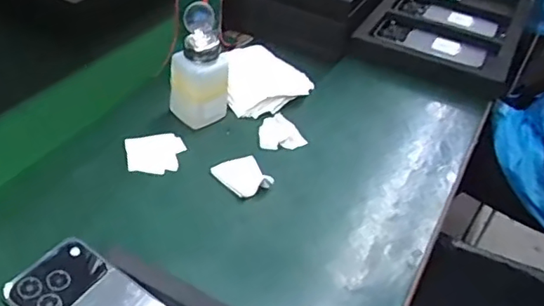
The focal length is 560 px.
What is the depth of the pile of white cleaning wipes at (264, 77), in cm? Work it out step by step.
Edge pixels: (227, 85), (314, 85)
Actual size: about 11.4 cm
Apparent size = 314 - 227 = 87 px
Distance = focal length * actual size / apparent size = 560 * 11.4 / 87 = 73.4 cm
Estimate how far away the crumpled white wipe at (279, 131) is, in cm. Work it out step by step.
Edge pixels: (258, 141), (307, 142)
Actual size: about 5.8 cm
Apparent size = sqrt((307 - 258)^2 + (142 - 141)^2) = 49 px
Distance = focal length * actual size / apparent size = 560 * 5.8 / 49 = 66.3 cm
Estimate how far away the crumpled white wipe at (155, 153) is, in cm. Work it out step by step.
Edge pixels: (124, 148), (186, 148)
Actual size: about 6.9 cm
Apparent size = 186 - 124 = 62 px
Distance = focal length * actual size / apparent size = 560 * 6.9 / 62 = 62.3 cm
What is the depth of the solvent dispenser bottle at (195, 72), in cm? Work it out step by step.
Edge pixels: (200, 1), (198, 129)
Actual size: about 14.6 cm
Apparent size = sqrt((200 - 198)^2 + (129 - 1)^2) = 128 px
Distance = focal length * actual size / apparent size = 560 * 14.6 / 128 = 63.9 cm
